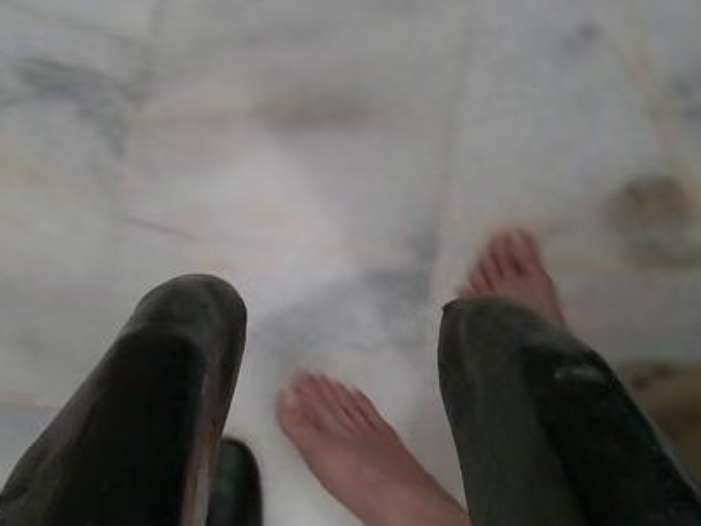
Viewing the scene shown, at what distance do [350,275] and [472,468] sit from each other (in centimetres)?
60.0

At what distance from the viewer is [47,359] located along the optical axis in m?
0.645

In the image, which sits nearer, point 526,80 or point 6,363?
point 6,363

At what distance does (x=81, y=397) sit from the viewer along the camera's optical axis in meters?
0.065

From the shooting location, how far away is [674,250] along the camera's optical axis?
28.26 inches

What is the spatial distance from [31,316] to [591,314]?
553mm

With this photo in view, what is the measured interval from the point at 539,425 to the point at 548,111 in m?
0.712

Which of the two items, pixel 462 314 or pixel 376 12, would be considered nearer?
pixel 462 314

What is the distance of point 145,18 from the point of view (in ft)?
2.337

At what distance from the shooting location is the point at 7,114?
68.3 cm

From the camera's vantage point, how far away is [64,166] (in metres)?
0.678

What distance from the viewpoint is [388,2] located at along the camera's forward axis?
0.741 meters

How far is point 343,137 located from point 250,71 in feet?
0.392

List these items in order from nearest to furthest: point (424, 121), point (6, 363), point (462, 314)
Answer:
point (462, 314), point (6, 363), point (424, 121)

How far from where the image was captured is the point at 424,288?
691 millimetres

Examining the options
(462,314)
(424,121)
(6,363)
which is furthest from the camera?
(424,121)

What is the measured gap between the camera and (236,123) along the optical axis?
70.1 centimetres

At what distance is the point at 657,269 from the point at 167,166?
500 mm

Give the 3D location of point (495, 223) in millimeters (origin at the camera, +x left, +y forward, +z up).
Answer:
(-143, 709, 40)

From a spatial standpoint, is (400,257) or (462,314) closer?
(462,314)

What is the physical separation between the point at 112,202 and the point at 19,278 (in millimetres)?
120

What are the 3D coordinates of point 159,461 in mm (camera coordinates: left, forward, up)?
(17, 59, -17)

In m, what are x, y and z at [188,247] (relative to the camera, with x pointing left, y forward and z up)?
(0.163, 0.675, 0.016)
